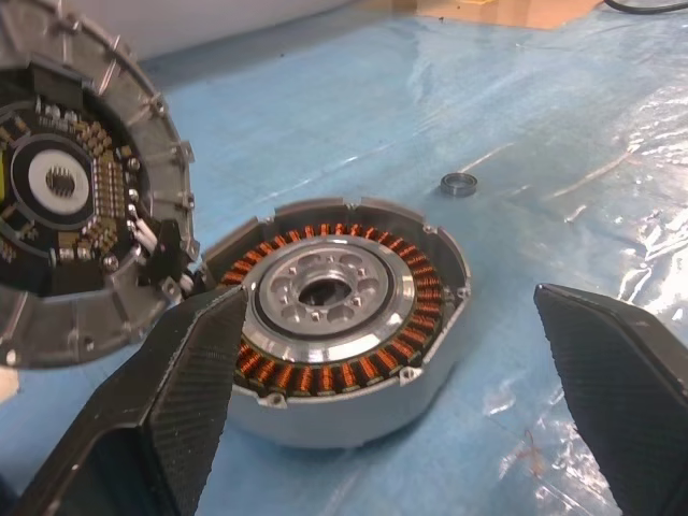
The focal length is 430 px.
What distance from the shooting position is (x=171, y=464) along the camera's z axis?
6.2 centimetres

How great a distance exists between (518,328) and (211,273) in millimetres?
115

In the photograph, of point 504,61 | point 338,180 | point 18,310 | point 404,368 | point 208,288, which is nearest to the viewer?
point 18,310

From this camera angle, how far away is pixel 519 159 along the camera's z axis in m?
0.26

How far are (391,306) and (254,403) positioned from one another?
51 mm

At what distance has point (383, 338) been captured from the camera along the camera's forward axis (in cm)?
12.7

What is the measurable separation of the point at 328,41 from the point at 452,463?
0.56 meters

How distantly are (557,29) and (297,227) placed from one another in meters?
0.49

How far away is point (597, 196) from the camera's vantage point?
21.9 cm

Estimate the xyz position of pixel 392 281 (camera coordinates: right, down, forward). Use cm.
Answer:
(1.7, 0.7, 14.3)

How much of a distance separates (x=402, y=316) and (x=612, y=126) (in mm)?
245

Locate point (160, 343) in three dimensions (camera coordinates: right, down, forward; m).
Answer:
(-0.030, 0.014, 0.070)

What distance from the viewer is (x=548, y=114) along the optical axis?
30.3 cm

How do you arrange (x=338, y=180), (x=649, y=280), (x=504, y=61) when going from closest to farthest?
(x=649, y=280), (x=338, y=180), (x=504, y=61)

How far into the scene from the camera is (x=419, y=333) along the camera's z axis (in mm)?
128

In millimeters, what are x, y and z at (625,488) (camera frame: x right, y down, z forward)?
(50, 40, 74)

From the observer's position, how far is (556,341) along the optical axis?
0.10 metres

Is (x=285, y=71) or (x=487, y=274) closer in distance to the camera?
(x=487, y=274)

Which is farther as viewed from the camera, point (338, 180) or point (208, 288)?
point (338, 180)

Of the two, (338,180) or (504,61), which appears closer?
(338,180)

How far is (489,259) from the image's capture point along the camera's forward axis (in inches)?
7.40

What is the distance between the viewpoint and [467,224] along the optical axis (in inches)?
8.29

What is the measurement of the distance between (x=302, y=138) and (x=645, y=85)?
27.4 cm
